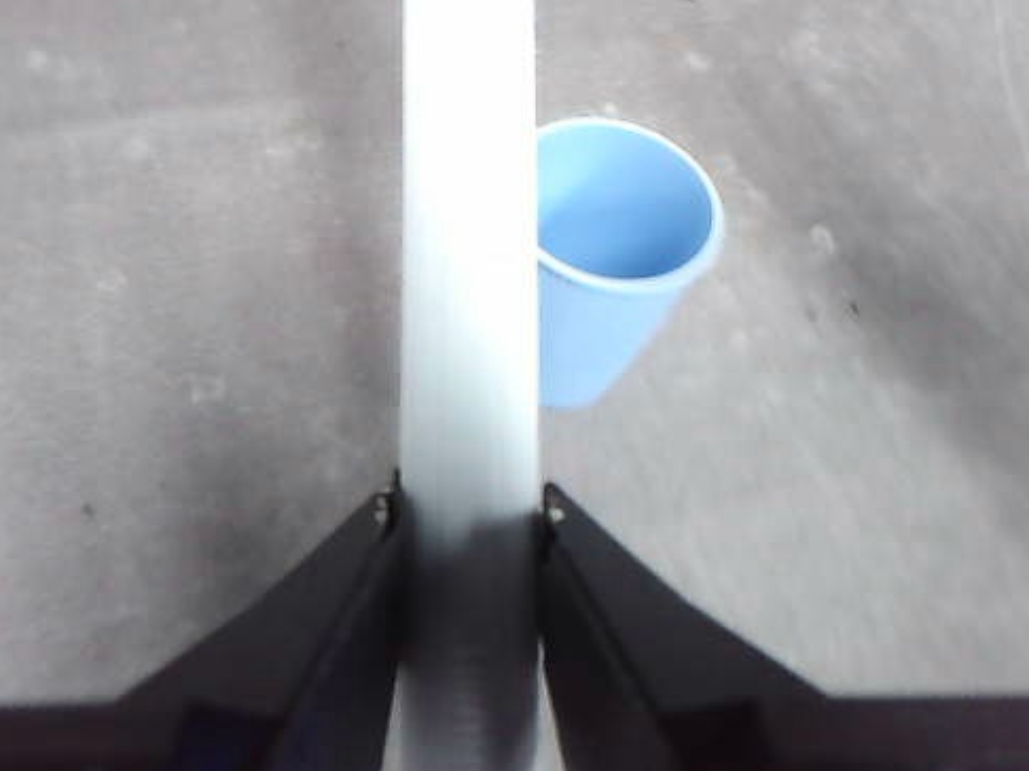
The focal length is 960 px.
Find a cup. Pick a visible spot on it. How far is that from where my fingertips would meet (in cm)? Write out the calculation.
Where the fingertips would meet: at (476, 554), depth ~ 12.3 cm
Cup: at (629, 210), depth ~ 39.9 cm
Ahead = object depth - fingertip depth = 39.9 - 12.3 = 27.6 cm
Right of the fingertips ~ 6.6 cm
Down from the fingertips ~ -7.7 cm
Total distance = sqrt(ahead**2 + right**2 + down**2) = sqrt(27.6**2 + 6.6**2 + (-7.7)**2) = 29.4 cm
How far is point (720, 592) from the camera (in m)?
0.387
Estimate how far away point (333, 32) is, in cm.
55.2
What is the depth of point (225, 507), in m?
0.382
